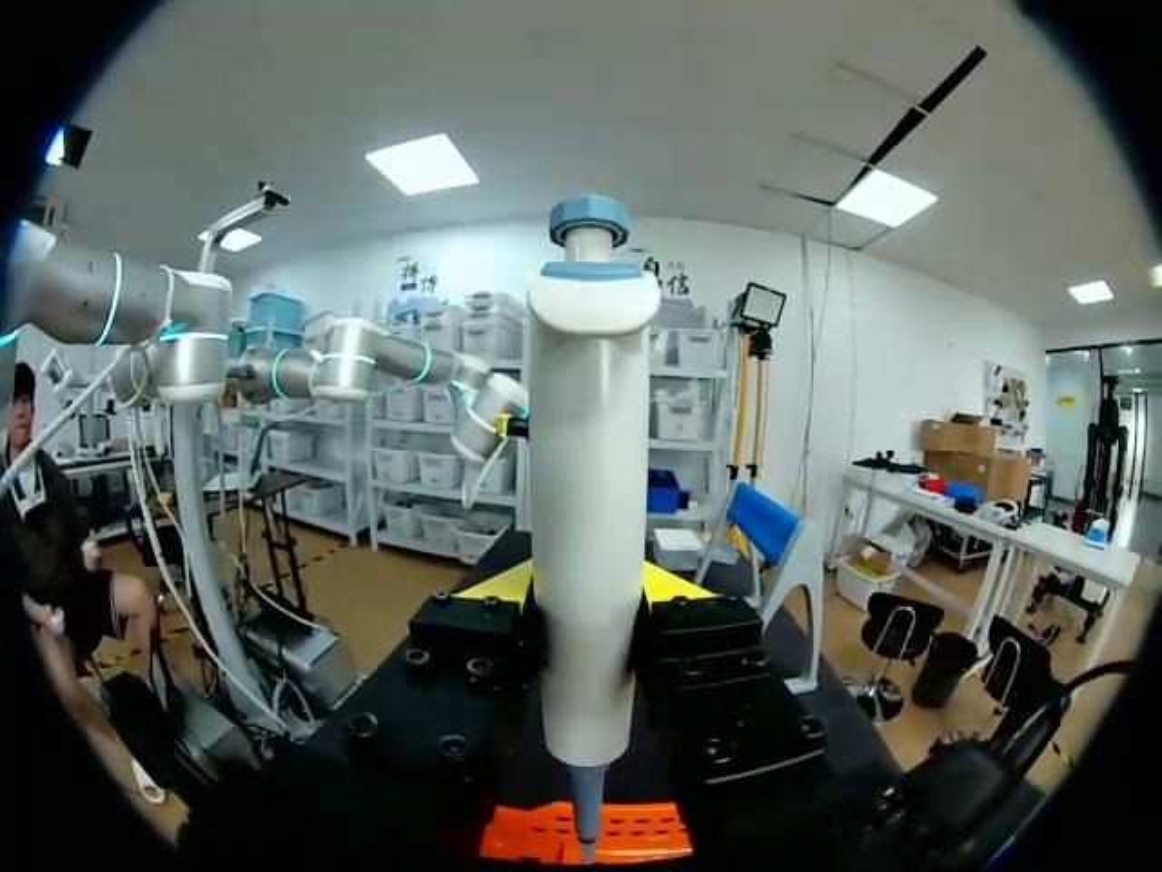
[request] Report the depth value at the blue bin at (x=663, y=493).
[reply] That's 212.2 centimetres.
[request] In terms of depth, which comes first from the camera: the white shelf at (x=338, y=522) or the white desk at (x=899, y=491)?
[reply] The white desk.
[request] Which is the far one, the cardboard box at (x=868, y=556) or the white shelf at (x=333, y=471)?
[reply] The white shelf is the farther one.
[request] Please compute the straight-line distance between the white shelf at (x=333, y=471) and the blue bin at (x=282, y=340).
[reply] About 153.8 centimetres.
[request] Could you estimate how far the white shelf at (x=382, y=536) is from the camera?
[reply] Looks like 242.4 centimetres.
